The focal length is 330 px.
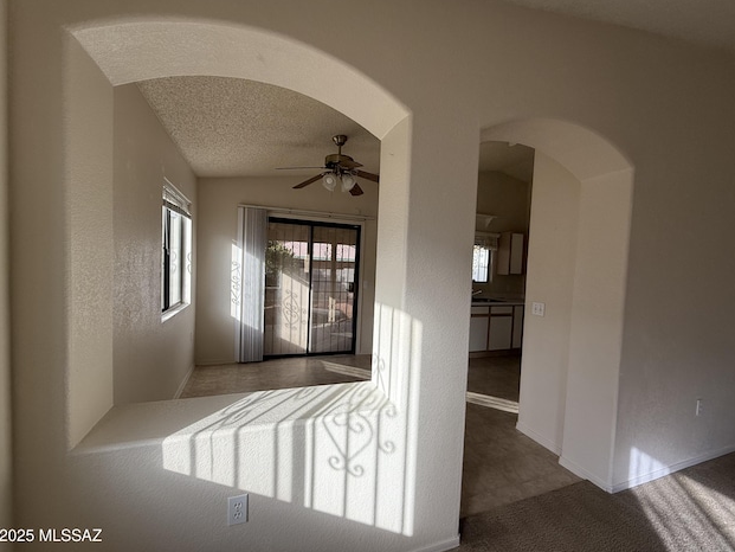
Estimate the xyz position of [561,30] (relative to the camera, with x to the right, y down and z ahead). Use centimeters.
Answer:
(98, -124, 167)

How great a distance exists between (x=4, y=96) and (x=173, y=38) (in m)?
0.56

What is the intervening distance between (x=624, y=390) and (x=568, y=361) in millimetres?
363

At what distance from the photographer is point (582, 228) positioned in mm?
2216

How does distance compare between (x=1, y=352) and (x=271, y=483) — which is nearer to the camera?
(x=1, y=352)

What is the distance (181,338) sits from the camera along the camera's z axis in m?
3.37

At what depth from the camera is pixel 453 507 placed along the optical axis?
1.58 meters

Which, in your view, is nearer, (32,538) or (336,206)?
(32,538)

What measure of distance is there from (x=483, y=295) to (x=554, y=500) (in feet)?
13.6

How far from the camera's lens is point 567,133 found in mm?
1797

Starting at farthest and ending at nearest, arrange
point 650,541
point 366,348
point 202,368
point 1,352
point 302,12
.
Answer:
point 366,348
point 202,368
point 650,541
point 302,12
point 1,352

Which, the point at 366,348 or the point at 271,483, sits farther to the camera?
the point at 366,348

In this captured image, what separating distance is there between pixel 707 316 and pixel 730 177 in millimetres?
955

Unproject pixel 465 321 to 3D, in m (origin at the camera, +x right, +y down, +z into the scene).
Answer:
(0.47, 0.22, 1.55)

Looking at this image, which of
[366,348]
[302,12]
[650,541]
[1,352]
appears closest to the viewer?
[1,352]

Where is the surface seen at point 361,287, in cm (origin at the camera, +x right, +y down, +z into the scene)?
(-9, 18, 510)

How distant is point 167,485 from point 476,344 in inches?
180

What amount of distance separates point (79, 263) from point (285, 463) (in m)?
1.07

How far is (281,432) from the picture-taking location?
131 cm

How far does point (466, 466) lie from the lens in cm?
229

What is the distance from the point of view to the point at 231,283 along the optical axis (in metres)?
4.35

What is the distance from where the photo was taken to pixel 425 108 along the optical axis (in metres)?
1.45

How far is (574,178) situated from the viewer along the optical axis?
2.43 metres
